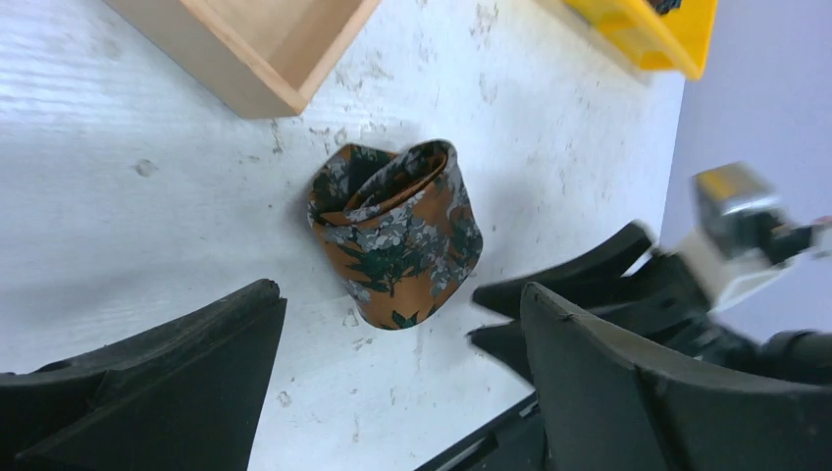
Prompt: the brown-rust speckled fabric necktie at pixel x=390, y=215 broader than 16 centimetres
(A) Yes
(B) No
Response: (B) No

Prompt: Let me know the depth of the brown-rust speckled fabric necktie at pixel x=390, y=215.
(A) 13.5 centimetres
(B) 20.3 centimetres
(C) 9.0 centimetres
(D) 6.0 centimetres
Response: (B) 20.3 centimetres

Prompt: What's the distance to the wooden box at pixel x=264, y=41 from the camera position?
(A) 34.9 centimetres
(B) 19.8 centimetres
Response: (B) 19.8 centimetres

